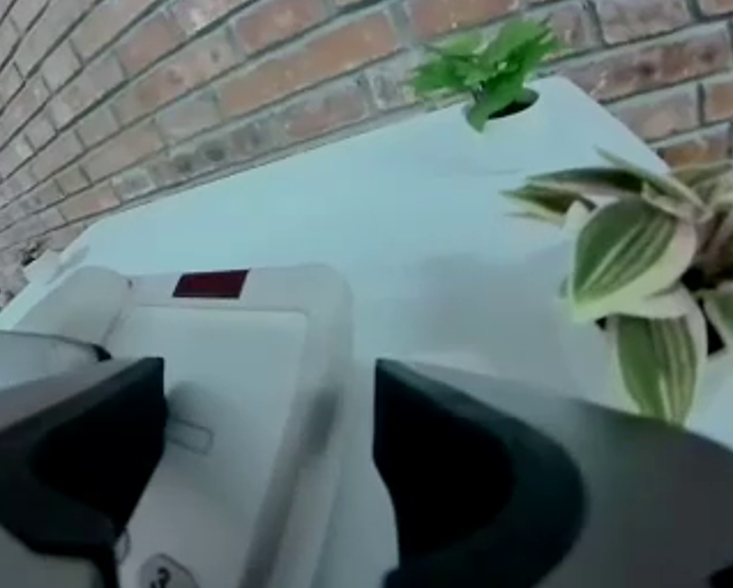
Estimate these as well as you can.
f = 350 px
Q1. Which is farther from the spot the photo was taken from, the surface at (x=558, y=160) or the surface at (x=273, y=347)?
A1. The surface at (x=558, y=160)

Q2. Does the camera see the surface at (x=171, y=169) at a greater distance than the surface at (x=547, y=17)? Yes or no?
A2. Yes

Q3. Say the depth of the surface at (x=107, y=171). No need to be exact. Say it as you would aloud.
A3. Eighteen inches

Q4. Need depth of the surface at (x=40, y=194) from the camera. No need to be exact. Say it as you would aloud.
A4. Twenty-one inches

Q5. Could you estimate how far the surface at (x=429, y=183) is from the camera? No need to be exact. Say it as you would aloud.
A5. Ten inches

